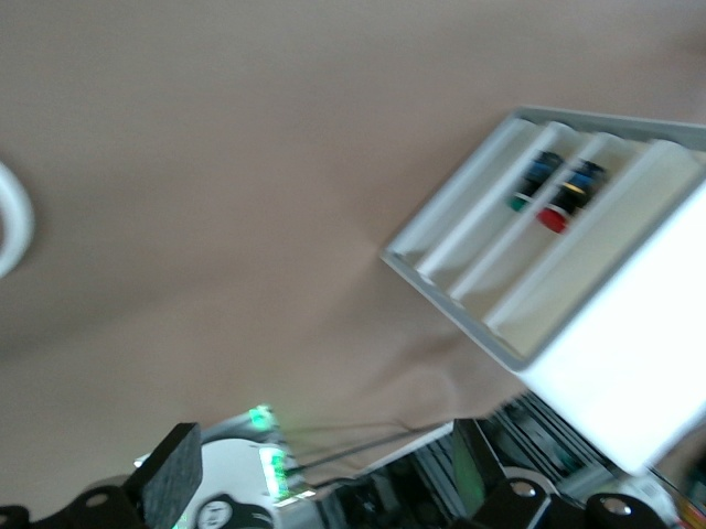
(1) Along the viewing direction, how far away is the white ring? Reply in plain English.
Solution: It's roughly 41.0 cm from the lens.
